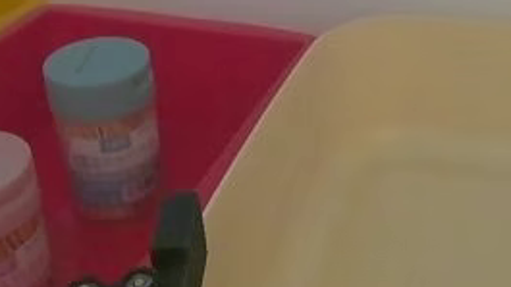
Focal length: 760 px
max dimension of the blue-lidded jar (centimetres) = 9.0
the blue-lidded jar_width (centimetres) = 4.2
distance camera to the blue-lidded jar (centimetres) = 34.3
